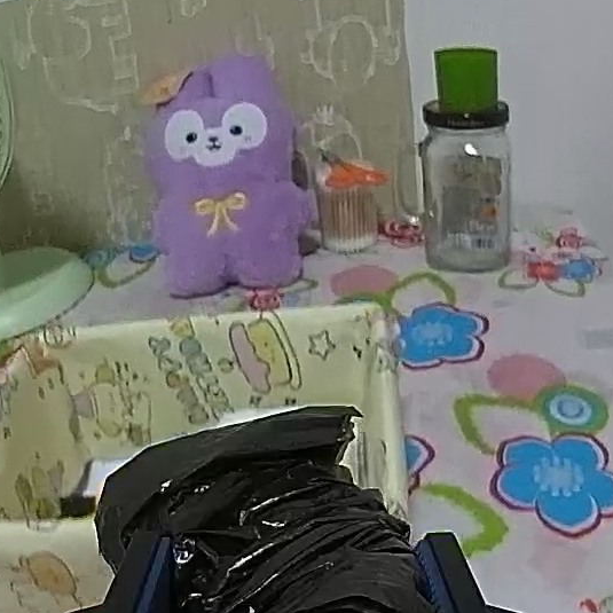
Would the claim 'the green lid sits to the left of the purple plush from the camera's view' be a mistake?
yes
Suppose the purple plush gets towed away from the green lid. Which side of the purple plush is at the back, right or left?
right
